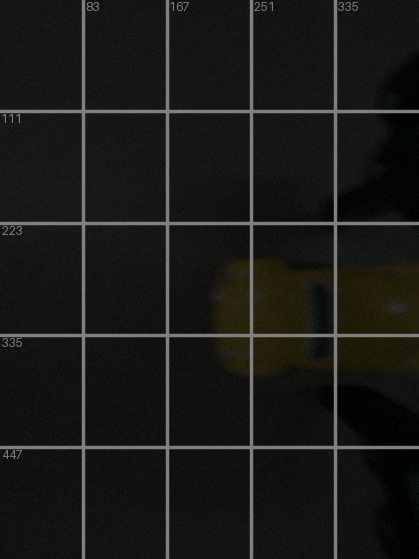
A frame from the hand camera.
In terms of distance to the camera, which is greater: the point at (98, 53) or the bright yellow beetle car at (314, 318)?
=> The point at (98, 53)
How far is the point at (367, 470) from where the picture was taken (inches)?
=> 5.8 inches
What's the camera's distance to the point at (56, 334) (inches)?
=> 5.8 inches
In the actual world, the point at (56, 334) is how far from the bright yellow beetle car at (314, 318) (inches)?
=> 4.3 inches
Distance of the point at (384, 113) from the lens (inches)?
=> 4.0 inches
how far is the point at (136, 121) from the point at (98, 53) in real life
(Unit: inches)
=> 1.5 inches
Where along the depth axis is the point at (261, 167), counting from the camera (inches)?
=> 6.1 inches
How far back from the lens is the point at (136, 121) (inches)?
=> 6.1 inches
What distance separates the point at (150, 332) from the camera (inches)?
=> 5.9 inches
